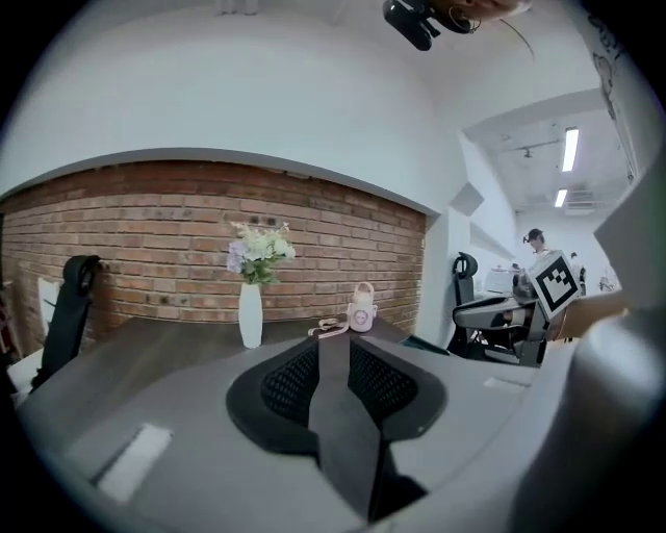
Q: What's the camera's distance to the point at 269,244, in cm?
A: 41.1 cm.
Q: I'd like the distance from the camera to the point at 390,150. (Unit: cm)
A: 71.1 cm.
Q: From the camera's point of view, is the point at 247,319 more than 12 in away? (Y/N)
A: Y.
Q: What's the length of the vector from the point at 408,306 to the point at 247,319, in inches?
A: 39.8 in.
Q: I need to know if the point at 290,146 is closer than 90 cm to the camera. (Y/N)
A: Y.
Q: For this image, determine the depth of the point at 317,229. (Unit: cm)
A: 71.8 cm.
